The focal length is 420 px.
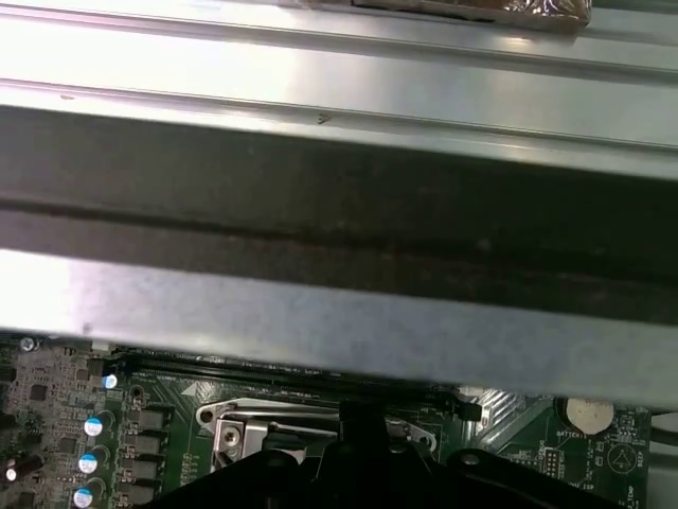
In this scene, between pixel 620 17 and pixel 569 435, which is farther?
pixel 620 17

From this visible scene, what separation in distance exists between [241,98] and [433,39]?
0.104 m

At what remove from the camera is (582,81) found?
0.214 m

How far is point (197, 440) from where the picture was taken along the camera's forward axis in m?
0.179

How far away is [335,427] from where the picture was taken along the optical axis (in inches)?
6.90

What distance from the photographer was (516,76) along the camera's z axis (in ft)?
0.703

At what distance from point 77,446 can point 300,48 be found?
0.214m

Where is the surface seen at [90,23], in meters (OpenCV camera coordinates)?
(-0.127, -0.121, 0.215)

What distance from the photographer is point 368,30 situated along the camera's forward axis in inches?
8.49

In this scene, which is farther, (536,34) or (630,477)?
(536,34)

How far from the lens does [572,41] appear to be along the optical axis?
0.214 meters

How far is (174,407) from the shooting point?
180 millimetres

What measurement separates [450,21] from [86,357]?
0.238 m

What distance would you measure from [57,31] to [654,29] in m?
0.307

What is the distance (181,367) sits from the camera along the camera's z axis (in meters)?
0.176

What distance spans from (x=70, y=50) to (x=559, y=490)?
27.4 cm

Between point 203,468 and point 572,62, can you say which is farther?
point 572,62

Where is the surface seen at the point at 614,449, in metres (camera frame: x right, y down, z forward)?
(0.119, 0.081, 0.178)

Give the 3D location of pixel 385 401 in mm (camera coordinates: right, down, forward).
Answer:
(21, 60, 178)

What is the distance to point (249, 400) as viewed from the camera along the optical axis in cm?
17.9

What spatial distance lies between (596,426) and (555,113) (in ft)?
0.489
